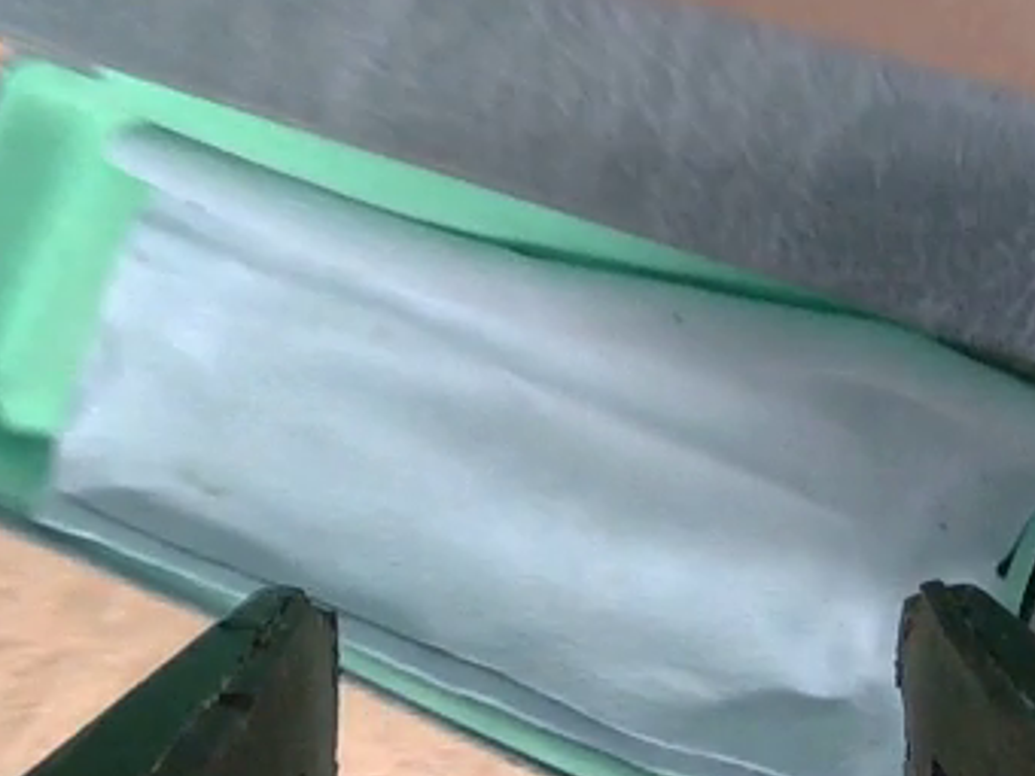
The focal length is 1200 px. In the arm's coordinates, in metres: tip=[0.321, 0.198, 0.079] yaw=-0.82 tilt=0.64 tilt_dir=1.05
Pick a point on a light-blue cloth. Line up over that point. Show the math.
Light-blue cloth: at (634, 509)
Where the gripper would land: (722, 570)
Offset right in the image: about -0.012 m
Offset up in the image: about 0.007 m
Image right, in the arm's axes = (cos(yaw), sin(yaw)) = (cos(-0.82), sin(-0.82)) = (0.682, -0.731)
Image up, in the arm's axes = (-sin(yaw), cos(yaw)) = (0.731, 0.682)
Move = offset right * image right + offset up * image up = -0.012 * (0.682, -0.731) + 0.007 * (0.731, 0.682) = (-0.003, 0.014) m
Goal = tip + move = (0.321, 0.198) + (-0.003, 0.014) = (0.318, 0.212) m
Length of the move = sqrt((-0.003)^2 + 0.014^2) = 0.014 m
Lined up before moving (within 0.02 m)? 0.014 < 0.02, so yes
